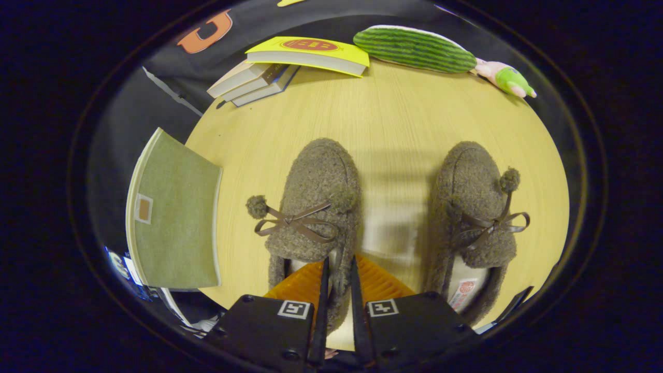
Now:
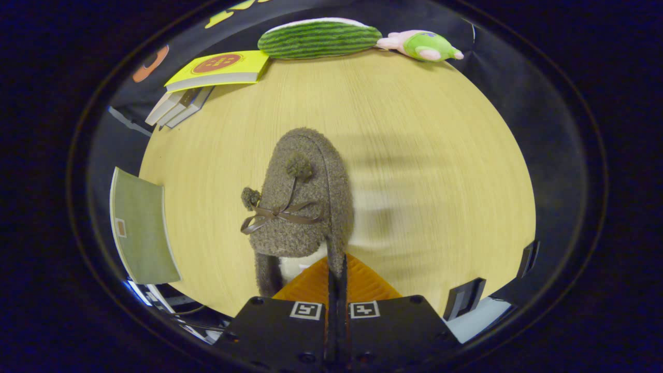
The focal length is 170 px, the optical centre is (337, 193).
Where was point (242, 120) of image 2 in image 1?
[361, 114]
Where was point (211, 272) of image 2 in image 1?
hidden
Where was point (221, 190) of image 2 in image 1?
hidden
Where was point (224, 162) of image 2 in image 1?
hidden
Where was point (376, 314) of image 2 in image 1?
on the gripper
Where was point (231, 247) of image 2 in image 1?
hidden
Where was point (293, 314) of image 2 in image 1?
on the gripper
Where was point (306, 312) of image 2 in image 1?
on the gripper
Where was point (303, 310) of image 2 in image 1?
on the gripper
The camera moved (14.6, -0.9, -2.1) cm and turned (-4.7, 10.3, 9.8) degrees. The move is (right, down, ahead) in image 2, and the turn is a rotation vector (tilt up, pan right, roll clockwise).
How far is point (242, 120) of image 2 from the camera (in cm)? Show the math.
Same point in image 1: (361, 114)
Lens distortion: too large to triangulate
Depth by eye ≈ 25.2 cm
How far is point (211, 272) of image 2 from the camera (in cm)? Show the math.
Same point in image 1: hidden, so can't triangulate
Depth by eye ≈ 19.5 cm
